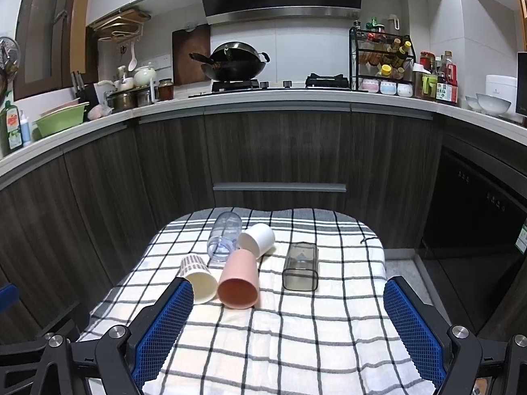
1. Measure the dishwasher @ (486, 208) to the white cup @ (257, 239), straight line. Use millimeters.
Around 689 millimeters, point to point.
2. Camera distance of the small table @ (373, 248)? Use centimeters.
57.5 centimeters.
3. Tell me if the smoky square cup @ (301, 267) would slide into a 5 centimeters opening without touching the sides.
Nope
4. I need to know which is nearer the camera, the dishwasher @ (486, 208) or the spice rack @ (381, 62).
Going with the dishwasher.
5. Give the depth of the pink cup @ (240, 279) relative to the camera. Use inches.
It's roughly 15.7 inches from the lens.
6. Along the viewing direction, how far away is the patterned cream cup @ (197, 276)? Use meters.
Somewhere near 0.419 meters.
